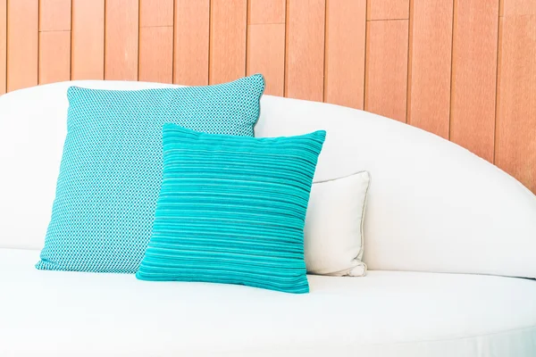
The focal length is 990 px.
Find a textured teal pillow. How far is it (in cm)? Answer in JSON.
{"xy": [128, 166], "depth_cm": 278.5}
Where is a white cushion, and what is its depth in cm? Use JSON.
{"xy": [336, 226], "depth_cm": 270.7}
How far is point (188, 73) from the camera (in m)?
3.349
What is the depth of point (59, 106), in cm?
323.5
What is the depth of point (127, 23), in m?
3.414
